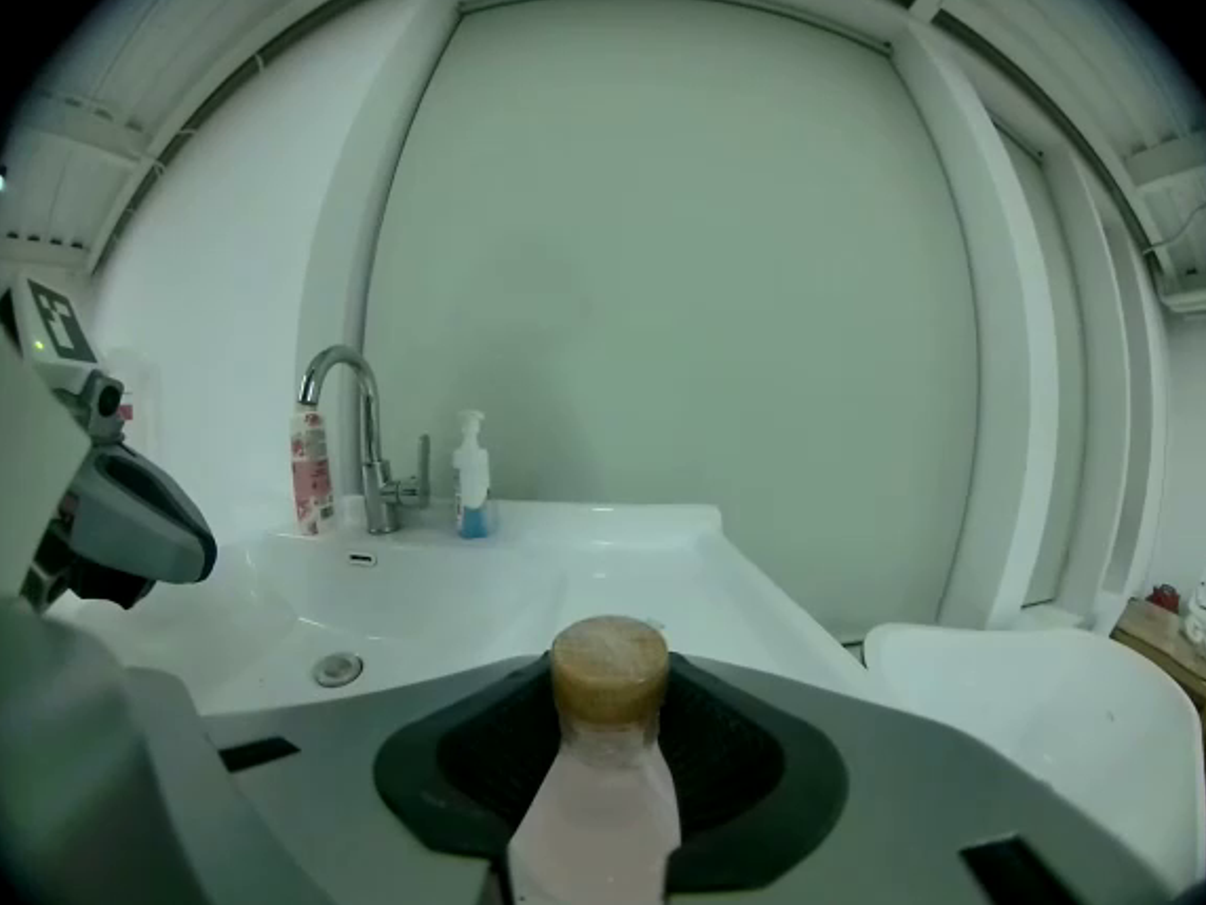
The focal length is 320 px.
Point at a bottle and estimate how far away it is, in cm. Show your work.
Location: (471, 460)
Edges: (469, 410), (474, 536)
Span in pixels = √((474 - 469)² + (536 - 410)²) = 126 px
Actual span ≈ 16.6 cm
Depth = focal length × actual span / span in pixels = 320 × 16.6 / 126 = 42.2 cm
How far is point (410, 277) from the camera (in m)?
0.554
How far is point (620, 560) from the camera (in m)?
0.404
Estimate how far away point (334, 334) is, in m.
0.524
